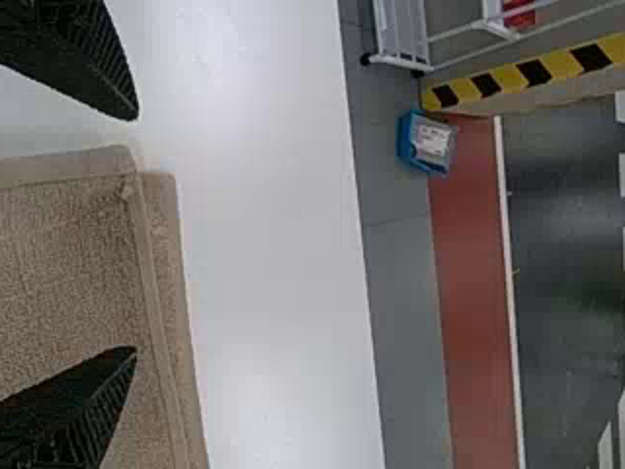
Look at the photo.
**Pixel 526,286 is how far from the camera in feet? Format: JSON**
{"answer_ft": 9.6}

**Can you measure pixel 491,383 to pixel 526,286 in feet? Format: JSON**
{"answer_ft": 2.6}

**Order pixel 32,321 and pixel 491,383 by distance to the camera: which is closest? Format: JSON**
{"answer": "pixel 32,321"}

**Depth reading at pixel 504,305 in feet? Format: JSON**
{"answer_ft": 8.7}

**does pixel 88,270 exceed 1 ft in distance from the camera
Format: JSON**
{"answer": false}

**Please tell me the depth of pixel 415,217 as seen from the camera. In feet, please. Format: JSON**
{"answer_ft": 6.4}

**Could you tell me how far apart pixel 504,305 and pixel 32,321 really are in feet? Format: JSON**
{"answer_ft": 9.3}

